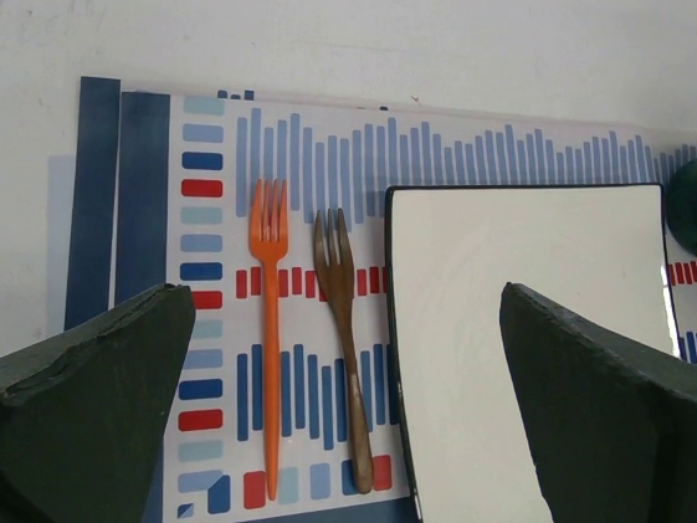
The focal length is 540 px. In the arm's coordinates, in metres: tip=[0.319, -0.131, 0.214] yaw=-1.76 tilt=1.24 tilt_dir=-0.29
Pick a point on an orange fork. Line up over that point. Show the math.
Orange fork: at (268, 323)
Going straight down, the gripper lands at: (257, 362)
Gap right in the image ≈ 0.005 m
Gap up in the image ≈ 0.021 m
Image right, in the arm's axes = (cos(yaw), sin(yaw)) = (cos(-1.76), sin(-1.76)) = (-0.188, -0.982)
Image up, in the arm's axes = (-sin(yaw), cos(yaw)) = (0.982, -0.188)
Move = gap right × image right + gap up × image up = 0.005 × (-0.188, -0.982) + 0.021 × (0.982, -0.188) = (0.020, -0.009) m
Target = tip + move = (0.319, -0.131) + (0.020, -0.009) = (0.339, -0.140) m
Length of the move = √(0.020² + (-0.009)²) = 0.022 m
Lined up before the move (within 0.02 m)? 0.022 ≥ 0.02, so no
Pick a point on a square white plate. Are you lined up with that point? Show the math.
Square white plate: at (524, 237)
Going straight down, the gripper lands at: (257, 362)
Gap right in the image ≈ 0.174 m
Gap up in the image ≈ 0.086 m
Image right, in the arm's axes = (cos(yaw), sin(yaw)) = (cos(-1.76), sin(-1.76)) = (-0.188, -0.982)
Image up, in the arm's axes = (-sin(yaw), cos(yaw)) = (0.982, -0.188)
Move = gap right × image right + gap up × image up = 0.174 × (-0.188, -0.982) + 0.086 × (0.982, -0.188) = (0.052, -0.187) m
Target = tip + move = (0.319, -0.131) + (0.052, -0.187) = (0.371, -0.318) m
Length of the move = √(0.052² + (-0.187)²) = 0.194 m
Lined up (within 0.02 m)? 0.194 ≥ 0.02, so no
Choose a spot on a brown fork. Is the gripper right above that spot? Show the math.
Brown fork: at (348, 338)
Going straight down, the gripper lands at: (257, 362)
Gap right in the image ≈ 0.053 m
Gap up in the image ≈ 0.015 m
Image right, in the arm's axes = (cos(yaw), sin(yaw)) = (cos(-1.76), sin(-1.76)) = (-0.188, -0.982)
Image up, in the arm's axes = (-sin(yaw), cos(yaw)) = (0.982, -0.188)
Move = gap right × image right + gap up × image up = 0.053 × (-0.188, -0.982) + 0.015 × (0.982, -0.188) = (0.005, -0.055) m
Target = tip + move = (0.319, -0.131) + (0.005, -0.055) = (0.324, -0.186) m
Length of the move = √(0.005² + (-0.055)²) = 0.055 m
Lined up (within 0.02 m)? 0.055 ≥ 0.02, so no
